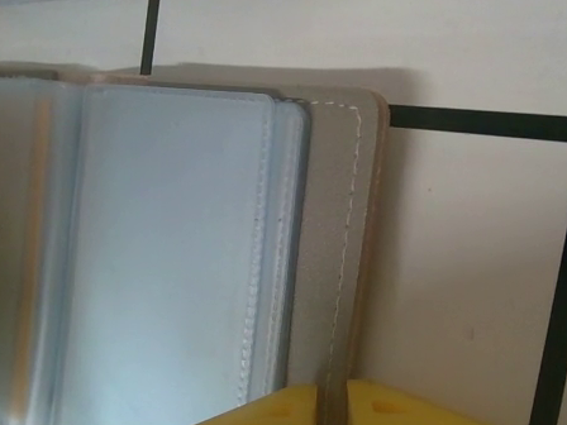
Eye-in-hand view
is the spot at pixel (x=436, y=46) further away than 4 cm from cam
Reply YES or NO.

YES

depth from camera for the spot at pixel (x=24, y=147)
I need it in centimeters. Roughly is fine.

Its depth is about 13 cm.

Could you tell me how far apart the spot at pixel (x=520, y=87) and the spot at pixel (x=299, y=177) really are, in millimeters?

Roughly 39 mm in a straight line.

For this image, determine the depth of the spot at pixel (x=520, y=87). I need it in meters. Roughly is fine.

Close to 0.08 m.

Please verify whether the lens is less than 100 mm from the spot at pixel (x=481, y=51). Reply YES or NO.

YES

